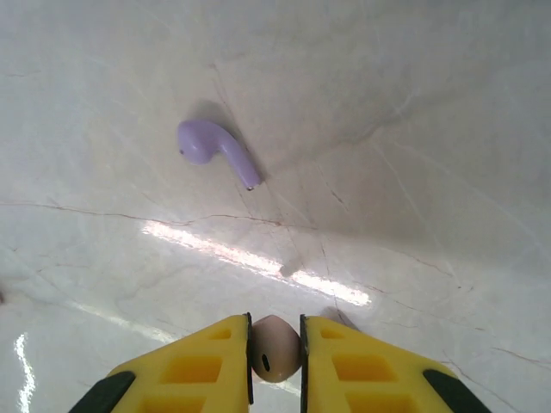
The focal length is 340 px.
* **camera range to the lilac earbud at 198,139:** 4.3 inches.
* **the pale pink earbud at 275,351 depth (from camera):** 3.2 inches.
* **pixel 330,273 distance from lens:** 4.9 inches.
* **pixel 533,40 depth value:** 3.5 inches.
